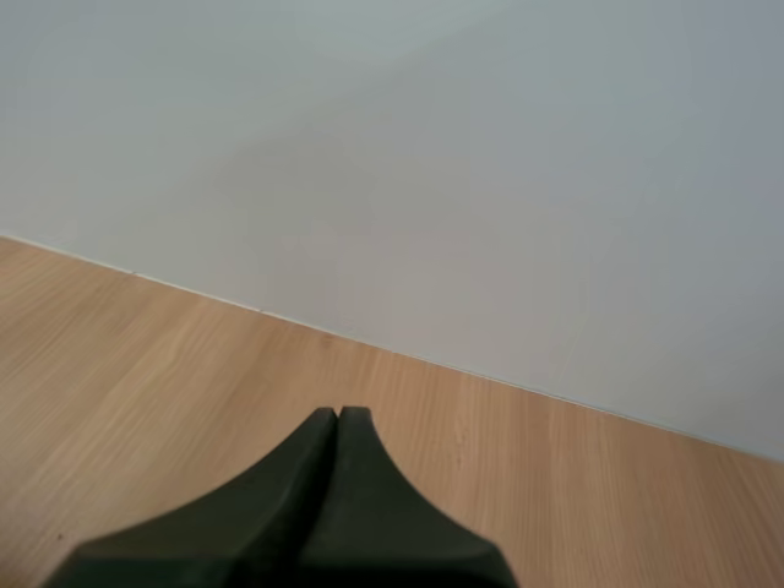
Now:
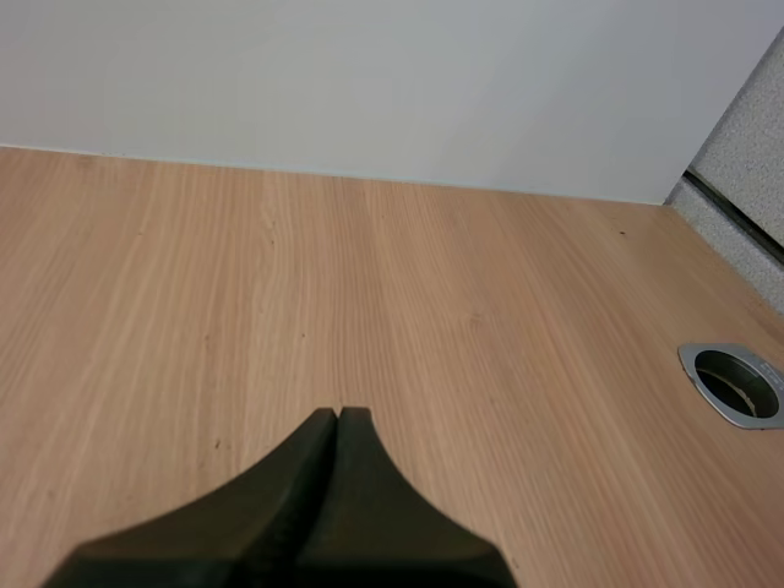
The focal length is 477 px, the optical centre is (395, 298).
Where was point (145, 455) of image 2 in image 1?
out of view
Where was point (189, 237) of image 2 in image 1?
[392, 437]
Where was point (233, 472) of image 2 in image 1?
out of view
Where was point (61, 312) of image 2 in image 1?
hidden
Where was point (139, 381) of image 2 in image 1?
hidden
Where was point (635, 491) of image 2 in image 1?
out of view
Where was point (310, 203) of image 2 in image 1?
[497, 419]
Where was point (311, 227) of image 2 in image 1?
[494, 447]
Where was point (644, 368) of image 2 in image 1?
out of view
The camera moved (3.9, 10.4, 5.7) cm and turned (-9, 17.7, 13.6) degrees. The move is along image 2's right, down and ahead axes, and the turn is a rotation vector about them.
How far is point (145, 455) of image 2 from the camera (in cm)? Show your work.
Match in image 1: out of view, so can't triangulate
Depth ≈ 21.1 cm
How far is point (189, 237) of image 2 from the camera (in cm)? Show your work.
Match in image 1: (392, 437)
Lens distortion: small
Corrected for the turn = (392, 437) rotated by (9, -17.7, -13.6) degrees = (268, 377)
Disparity in y = 377 - 237 = 140 px
Pixels from centre = 377 - 298 = 79 px
Depth = (focal length × move down - pixels from centre × move ahead) / disparity = (477 × 10.4 - 79 × 5.7) / 140 = (4960.8 - 450.3) / 140 = 4510.5 / 140 = 32.2 cm
